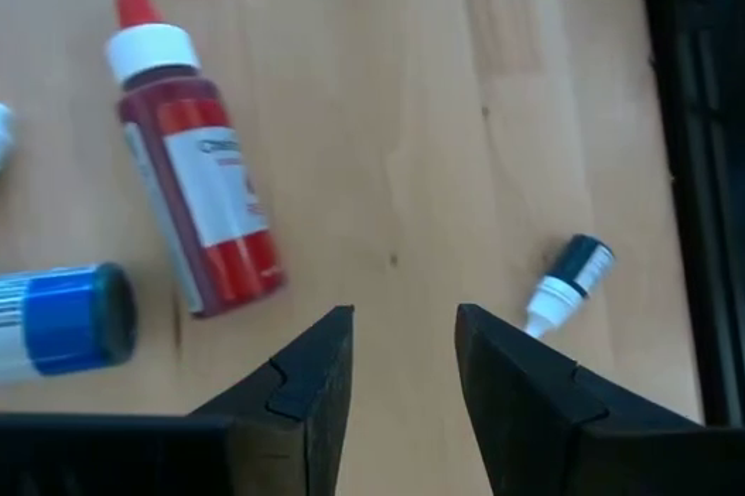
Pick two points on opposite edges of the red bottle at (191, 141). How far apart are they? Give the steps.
True size ≈ 3.2 cm
Edge pixels: (136, 162), (230, 127)
Size in the image = √((230 - 136)² + (162 - 127)²) = 100 px
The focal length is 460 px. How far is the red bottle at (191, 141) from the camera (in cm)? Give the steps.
Depth = focal length · true size / size in the image = 460 · 3.2 / 100 = 14.7 cm
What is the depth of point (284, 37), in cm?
18.2
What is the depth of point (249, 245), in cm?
14.6
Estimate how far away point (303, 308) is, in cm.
18.1
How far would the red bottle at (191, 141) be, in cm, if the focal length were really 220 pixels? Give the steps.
Depth = focal length · true size / size in the image = 220 · 3.2 / 100 = 7.0 cm
